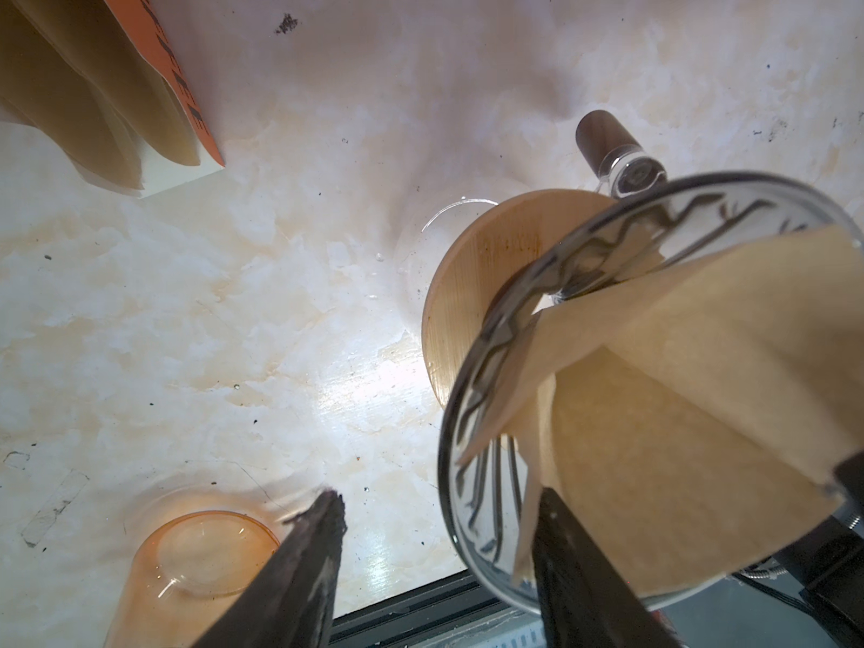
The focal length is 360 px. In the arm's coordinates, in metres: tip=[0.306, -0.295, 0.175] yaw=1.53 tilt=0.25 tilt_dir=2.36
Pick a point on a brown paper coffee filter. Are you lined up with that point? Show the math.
Brown paper coffee filter: at (19, 63)
Where the gripper would land: (389, 317)
Offset right in the image ≈ -0.130 m
Offset up in the image ≈ 0.116 m
Image right, in the arm's axes = (cos(yaw), sin(yaw)) = (cos(1.53), sin(1.53)) = (0.041, 0.999)
Image up, in the arm's axes = (-sin(yaw), cos(yaw)) = (-0.999, 0.041)
Move = offset right * image right + offset up * image up = -0.130 * (0.041, 0.999) + 0.116 * (-0.999, 0.041) = (-0.121, -0.125) m
New position = tip + move = (0.306, -0.295) + (-0.121, -0.125) = (0.185, -0.420) m
Length of the move = sqrt((-0.121)^2 + (-0.125)^2) = 0.174 m
Lined up (within 0.02 m)? 0.174 >= 0.02, so no
